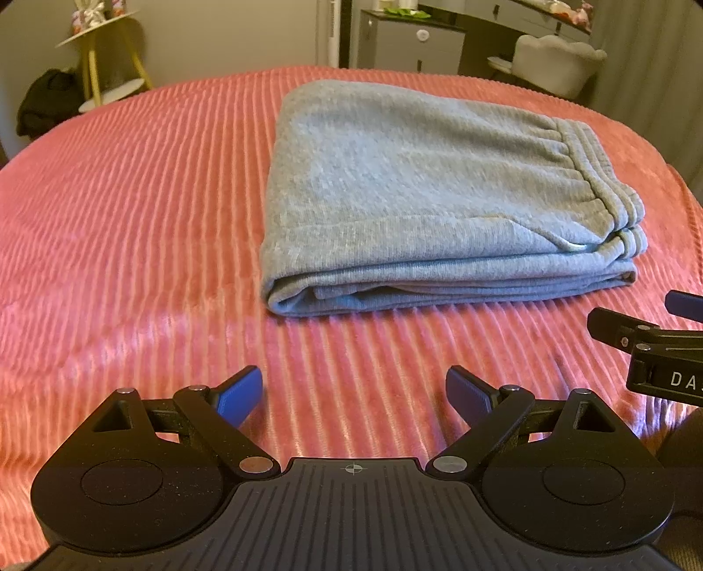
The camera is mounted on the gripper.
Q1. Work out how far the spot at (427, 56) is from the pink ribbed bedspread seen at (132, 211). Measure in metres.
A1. 1.43 m.

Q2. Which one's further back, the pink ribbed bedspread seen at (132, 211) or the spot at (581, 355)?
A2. The pink ribbed bedspread seen at (132, 211).

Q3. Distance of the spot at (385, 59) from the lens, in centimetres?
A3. 116 cm.

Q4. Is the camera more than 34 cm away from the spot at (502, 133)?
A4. No.

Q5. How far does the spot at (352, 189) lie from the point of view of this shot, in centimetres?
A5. 18 cm.

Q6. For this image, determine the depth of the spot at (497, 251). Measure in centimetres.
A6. 17 cm.

